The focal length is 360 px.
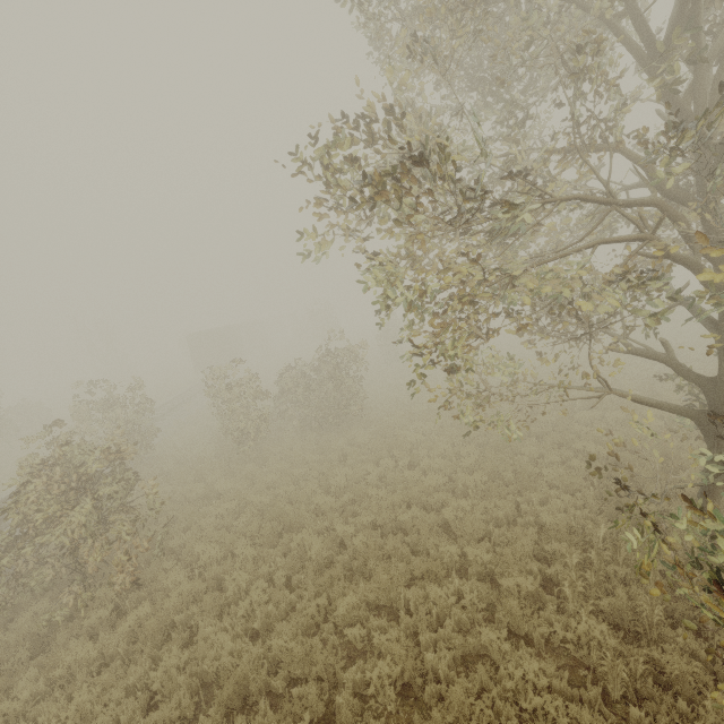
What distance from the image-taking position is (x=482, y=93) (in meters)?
8.35

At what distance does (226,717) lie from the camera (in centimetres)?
577

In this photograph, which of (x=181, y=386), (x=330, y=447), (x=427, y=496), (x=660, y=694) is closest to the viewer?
(x=660, y=694)

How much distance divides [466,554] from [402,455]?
16.2 feet

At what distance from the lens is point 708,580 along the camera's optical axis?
14.3 feet

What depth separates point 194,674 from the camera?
21.0ft

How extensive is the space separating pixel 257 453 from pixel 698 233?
15.6 metres

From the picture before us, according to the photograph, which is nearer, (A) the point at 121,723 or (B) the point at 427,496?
(A) the point at 121,723

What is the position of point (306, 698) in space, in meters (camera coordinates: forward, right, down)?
(5.69, -0.88, 5.29)

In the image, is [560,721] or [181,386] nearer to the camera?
[560,721]

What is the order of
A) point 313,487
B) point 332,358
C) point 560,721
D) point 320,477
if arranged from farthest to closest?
point 332,358 > point 320,477 > point 313,487 > point 560,721

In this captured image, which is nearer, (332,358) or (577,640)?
(577,640)

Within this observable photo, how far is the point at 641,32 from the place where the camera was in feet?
19.3

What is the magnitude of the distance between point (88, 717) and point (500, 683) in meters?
6.64

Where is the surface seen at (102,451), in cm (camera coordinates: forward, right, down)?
(983, -705, 244)

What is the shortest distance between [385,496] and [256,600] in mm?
4377

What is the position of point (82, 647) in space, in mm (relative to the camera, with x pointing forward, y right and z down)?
(6812, -5269, 5375)

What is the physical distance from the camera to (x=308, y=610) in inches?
271

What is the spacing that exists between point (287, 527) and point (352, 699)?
198 inches

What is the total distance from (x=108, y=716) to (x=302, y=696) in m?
3.06

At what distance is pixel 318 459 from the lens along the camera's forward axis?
14.1 m

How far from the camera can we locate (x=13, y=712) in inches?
234

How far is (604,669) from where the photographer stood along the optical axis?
5.02m
